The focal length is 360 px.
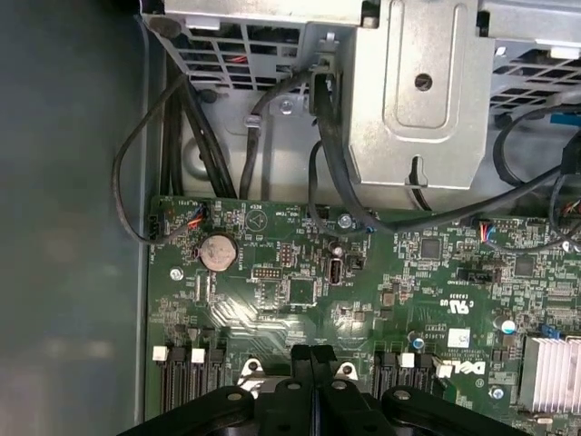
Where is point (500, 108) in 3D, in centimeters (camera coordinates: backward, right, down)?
(-21.2, 12.6, -6.8)

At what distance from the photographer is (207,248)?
0.203 meters

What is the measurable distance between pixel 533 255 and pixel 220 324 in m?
0.193

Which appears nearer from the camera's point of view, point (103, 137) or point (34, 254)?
point (34, 254)

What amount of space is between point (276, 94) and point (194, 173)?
69 millimetres

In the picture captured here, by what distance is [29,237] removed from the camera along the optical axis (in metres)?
0.109

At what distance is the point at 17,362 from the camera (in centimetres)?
10.7

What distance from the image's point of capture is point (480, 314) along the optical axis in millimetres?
217

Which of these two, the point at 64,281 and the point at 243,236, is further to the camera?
the point at 243,236

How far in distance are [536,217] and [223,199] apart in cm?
18.7

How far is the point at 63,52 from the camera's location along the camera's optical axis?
0.121m

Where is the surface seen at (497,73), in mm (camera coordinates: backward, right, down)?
(-158, 92, -67)

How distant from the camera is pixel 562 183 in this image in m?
0.202

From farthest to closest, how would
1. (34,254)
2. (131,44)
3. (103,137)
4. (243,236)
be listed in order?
(243,236) → (131,44) → (103,137) → (34,254)

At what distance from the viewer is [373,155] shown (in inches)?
4.92

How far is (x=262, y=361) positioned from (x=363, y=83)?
0.540ft

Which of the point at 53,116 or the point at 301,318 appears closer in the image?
the point at 53,116

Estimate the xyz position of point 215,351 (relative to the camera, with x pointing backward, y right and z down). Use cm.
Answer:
(-19.5, -4.0, 6.9)

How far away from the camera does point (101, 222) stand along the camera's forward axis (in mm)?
155

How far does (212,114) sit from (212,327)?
0.128 m

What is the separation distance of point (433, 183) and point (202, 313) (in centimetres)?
14.8

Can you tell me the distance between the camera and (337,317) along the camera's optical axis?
0.214m

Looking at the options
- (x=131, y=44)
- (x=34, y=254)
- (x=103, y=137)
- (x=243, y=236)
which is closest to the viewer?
(x=34, y=254)
